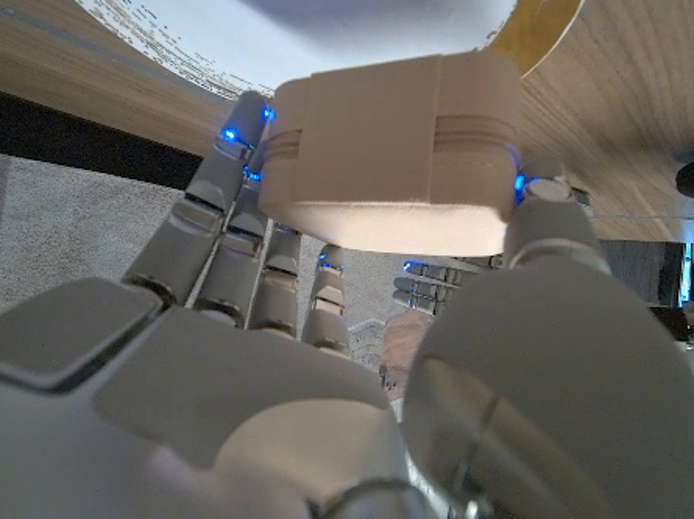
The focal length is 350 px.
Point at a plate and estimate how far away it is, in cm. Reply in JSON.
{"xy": [557, 2], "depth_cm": 15.0}
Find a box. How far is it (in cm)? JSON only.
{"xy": [392, 151], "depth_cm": 10.7}
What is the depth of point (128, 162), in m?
0.490
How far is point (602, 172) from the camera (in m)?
0.362
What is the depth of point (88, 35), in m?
0.259
